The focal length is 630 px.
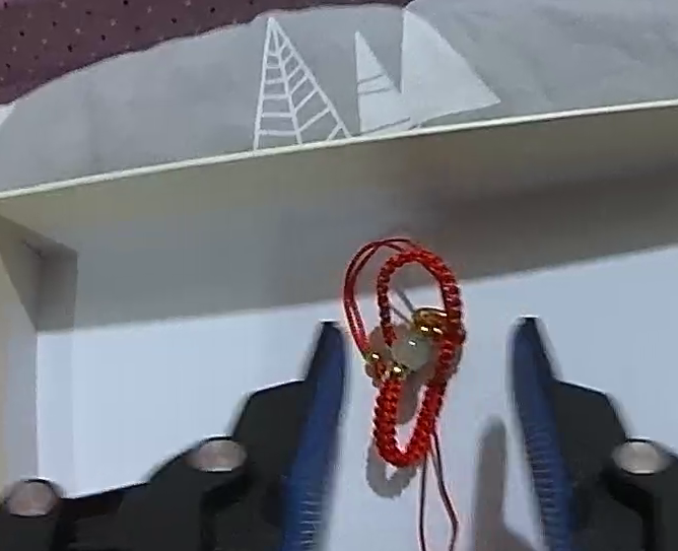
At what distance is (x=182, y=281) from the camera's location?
0.521 ft

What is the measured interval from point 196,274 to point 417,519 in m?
0.08

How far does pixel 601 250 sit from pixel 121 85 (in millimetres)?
153

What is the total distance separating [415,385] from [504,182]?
0.172 ft

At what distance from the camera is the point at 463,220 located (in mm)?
154

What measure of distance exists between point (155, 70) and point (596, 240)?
0.14 metres

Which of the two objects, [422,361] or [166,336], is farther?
[166,336]

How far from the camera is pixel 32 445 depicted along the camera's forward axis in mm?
147

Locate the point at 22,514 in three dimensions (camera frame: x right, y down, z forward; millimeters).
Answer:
(-43, 33, 72)

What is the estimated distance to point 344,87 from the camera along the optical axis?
0.569 ft

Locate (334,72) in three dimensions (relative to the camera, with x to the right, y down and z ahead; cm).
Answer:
(-0.2, -5.8, 17.5)

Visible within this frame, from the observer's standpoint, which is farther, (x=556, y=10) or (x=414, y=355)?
(x=556, y=10)

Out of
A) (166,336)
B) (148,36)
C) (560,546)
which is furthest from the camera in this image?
(148,36)

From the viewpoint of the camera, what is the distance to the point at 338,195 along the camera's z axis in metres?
0.14

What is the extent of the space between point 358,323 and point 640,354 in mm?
70

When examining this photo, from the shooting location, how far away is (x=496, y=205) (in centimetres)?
15.0

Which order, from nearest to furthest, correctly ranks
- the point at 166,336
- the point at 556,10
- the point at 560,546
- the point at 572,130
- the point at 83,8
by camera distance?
1. the point at 560,546
2. the point at 572,130
3. the point at 166,336
4. the point at 556,10
5. the point at 83,8

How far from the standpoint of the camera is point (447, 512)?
135 millimetres

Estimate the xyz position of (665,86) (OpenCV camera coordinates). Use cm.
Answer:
(9.9, -5.6, 16.7)

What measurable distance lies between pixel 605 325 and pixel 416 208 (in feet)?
0.18

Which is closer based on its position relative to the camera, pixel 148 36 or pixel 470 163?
pixel 470 163

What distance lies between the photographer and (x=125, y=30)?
0.74 metres

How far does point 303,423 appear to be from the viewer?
93 mm
